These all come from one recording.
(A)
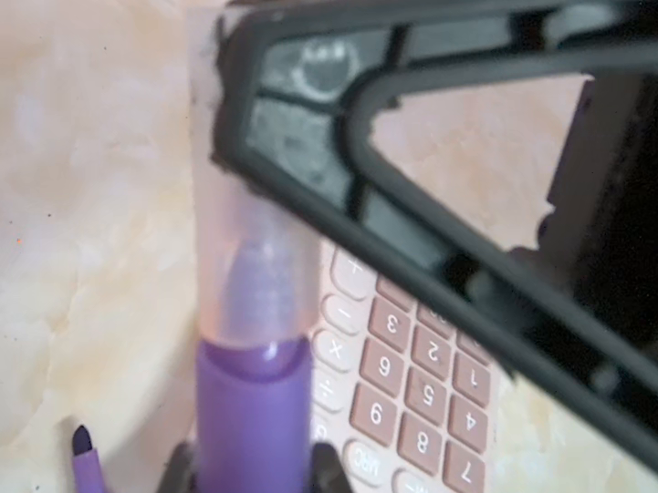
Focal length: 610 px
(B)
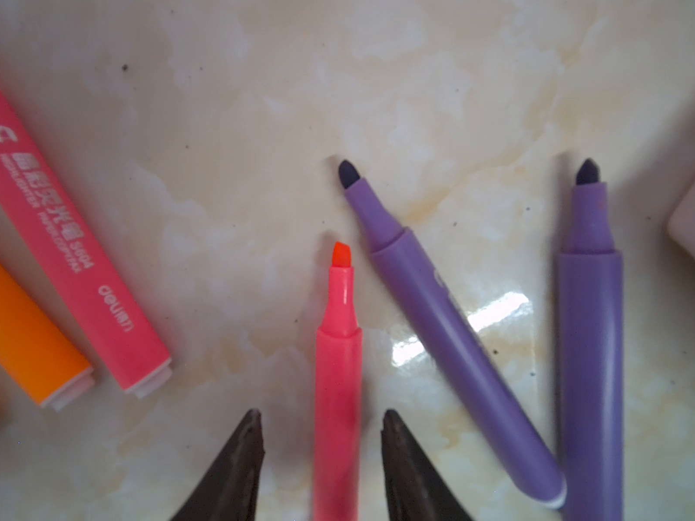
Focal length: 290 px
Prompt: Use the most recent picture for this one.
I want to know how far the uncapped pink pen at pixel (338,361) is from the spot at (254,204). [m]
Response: 0.054

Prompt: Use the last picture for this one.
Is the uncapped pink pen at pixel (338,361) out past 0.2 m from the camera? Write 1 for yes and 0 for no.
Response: 0

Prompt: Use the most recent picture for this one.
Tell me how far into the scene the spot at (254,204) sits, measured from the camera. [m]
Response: 0.094

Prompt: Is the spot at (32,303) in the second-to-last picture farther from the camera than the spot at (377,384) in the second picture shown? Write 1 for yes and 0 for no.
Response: 1

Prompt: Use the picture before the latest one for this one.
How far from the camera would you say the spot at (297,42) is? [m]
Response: 0.059

